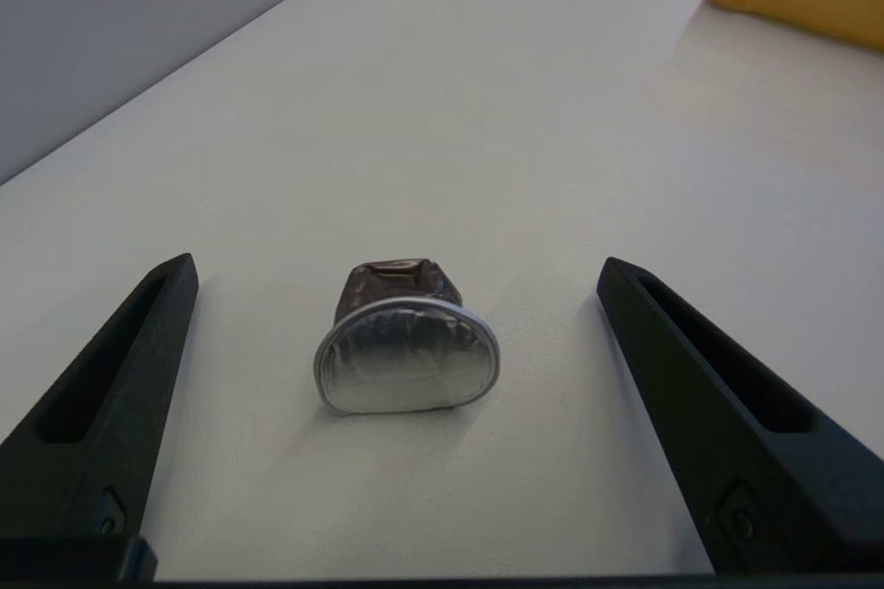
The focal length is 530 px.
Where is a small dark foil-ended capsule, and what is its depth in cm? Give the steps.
Pixel: (407, 359)
Edges: (321, 342), (490, 329)
Apparent span = √((490 − 321)² + (342 − 329)²) = 169 px
Real span ≈ 3.2 cm
Distance = focal length × real span / apparent span = 530 × 3.2 / 169 = 10.0 cm
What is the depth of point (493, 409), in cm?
12.2
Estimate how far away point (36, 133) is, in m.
0.163
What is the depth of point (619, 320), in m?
0.116
